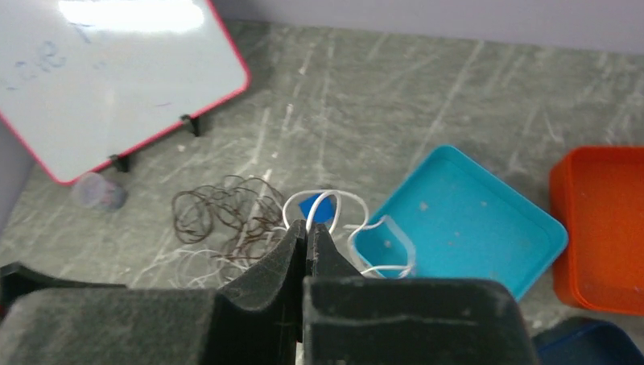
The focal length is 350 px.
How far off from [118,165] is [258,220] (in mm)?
280

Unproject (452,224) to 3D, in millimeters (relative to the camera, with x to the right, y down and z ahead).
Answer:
(175, 56, 467)

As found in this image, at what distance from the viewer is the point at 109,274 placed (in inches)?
22.96

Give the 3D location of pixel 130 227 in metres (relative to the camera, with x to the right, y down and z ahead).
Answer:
(-0.329, 0.078, 0.598)

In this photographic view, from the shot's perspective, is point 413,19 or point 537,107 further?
point 413,19

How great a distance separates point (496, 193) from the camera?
1.502 ft

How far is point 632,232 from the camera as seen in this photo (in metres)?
0.41

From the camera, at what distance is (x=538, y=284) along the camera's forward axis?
16.71 inches

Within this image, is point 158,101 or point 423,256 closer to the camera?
point 423,256

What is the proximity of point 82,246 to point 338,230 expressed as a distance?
18.16 inches

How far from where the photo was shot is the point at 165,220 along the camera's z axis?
58.4 cm

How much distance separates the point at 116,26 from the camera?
1.757ft

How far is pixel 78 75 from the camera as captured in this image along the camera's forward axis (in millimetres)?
564

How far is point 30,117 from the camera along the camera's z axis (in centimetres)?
59.1

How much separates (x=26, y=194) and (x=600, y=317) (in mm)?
957

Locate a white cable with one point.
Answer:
(337, 192)

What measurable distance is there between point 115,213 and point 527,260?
65.0cm

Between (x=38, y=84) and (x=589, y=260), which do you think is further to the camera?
(x=38, y=84)
